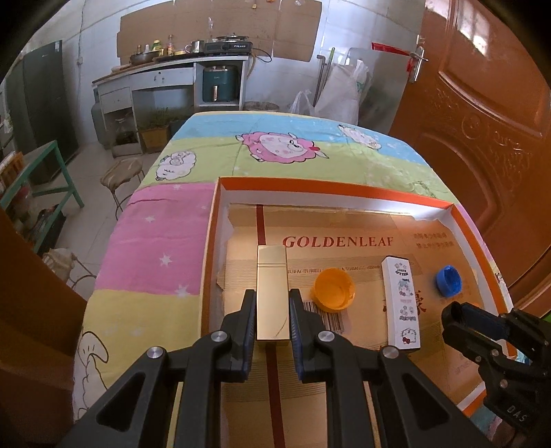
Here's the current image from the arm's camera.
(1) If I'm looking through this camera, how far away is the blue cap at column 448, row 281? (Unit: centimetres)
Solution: 15.0 cm
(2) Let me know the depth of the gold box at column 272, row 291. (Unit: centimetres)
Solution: 11.6 cm
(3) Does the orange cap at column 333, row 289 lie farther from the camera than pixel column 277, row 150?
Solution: No
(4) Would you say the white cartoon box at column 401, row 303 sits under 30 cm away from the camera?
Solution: Yes
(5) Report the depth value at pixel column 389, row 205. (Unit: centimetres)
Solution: 20.7 cm
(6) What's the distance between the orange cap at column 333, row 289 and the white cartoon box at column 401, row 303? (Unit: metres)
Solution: 0.056 m
